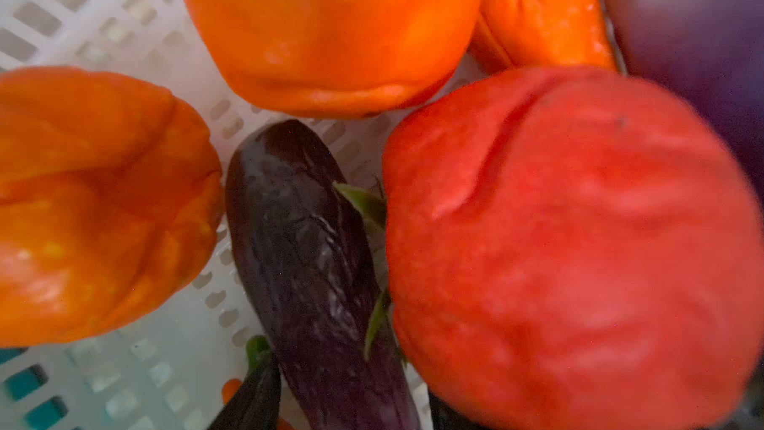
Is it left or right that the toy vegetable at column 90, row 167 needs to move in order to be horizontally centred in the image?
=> Right.
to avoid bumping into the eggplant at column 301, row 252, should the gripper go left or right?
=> Right.
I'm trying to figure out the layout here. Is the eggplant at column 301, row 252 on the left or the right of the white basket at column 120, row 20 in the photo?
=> Right.
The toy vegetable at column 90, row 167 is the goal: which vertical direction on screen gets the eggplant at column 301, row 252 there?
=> Up.
